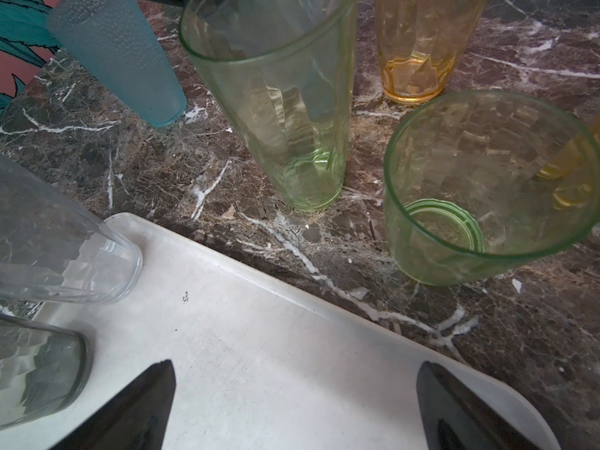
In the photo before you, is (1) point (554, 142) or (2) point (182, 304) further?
(2) point (182, 304)

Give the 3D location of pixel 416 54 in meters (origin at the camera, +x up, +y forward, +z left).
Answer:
(0.126, 0.208, -0.092)

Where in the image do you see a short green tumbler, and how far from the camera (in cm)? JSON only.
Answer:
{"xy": [493, 187], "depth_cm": 16.2}

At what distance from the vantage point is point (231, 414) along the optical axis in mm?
171

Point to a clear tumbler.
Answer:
(33, 234)

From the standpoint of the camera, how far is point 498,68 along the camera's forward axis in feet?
0.813

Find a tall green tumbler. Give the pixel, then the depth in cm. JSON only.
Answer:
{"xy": [287, 117], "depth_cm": 12.8}

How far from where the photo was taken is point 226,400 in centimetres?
17.6

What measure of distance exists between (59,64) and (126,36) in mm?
356

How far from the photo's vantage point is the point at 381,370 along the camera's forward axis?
16.5 centimetres

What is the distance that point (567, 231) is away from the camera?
10.3 centimetres

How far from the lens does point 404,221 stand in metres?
0.116

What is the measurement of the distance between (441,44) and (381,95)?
0.222 feet

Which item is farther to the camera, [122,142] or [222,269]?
[122,142]

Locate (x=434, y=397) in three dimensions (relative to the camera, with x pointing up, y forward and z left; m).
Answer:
(-0.054, 0.084, -0.044)

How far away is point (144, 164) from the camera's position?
294 mm

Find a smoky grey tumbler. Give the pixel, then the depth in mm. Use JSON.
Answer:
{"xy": [7, 381], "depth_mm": 152}

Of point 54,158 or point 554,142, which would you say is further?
point 54,158

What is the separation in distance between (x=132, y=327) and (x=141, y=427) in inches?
6.73

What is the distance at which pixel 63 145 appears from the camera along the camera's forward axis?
343 millimetres

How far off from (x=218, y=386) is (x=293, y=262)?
0.334 ft
